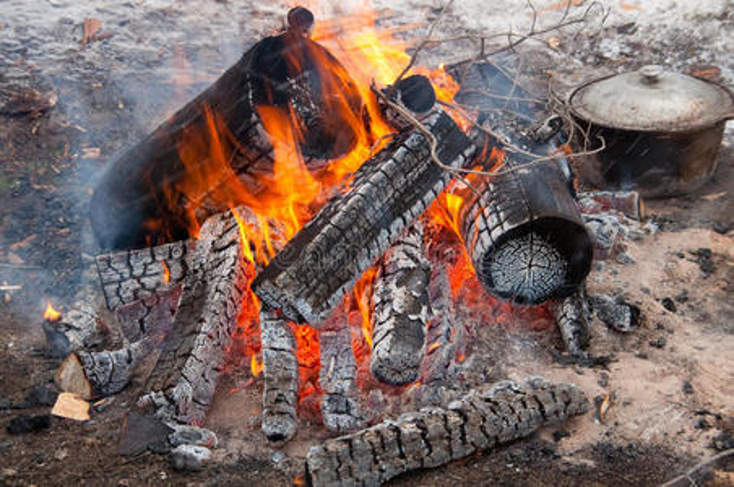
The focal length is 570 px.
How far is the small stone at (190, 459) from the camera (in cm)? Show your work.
Endpoints: (169, 456), (211, 458)
Real span: about 21.1 cm
Apparent span = sqrt((211 - 169)^2 + (458 - 456)^2) = 42 px
Distance = focal length * real span / apparent span = 570 * 21.1 / 42 = 286.4 cm
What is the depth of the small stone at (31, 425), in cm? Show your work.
Endpoints: (6, 426), (51, 420)
Real span: about 24.7 cm
Apparent span = sqrt((51 - 6)^2 + (426 - 420)^2) = 45 px
Distance = focal length * real span / apparent span = 570 * 24.7 / 45 = 312.9 cm
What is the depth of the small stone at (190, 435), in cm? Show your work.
Endpoints: (168, 436), (217, 437)
Real span: about 26.6 cm
Apparent span = sqrt((217 - 168)^2 + (437 - 436)^2) = 49 px
Distance = focal length * real span / apparent span = 570 * 26.6 / 49 = 309.4 cm
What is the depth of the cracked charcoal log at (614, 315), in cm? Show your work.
Endpoints: (587, 299), (638, 324)
Real span: about 38.9 cm
Apparent span = sqrt((638 - 587)^2 + (324 - 299)^2) = 57 px
Distance = focal length * real span / apparent span = 570 * 38.9 / 57 = 389.0 cm
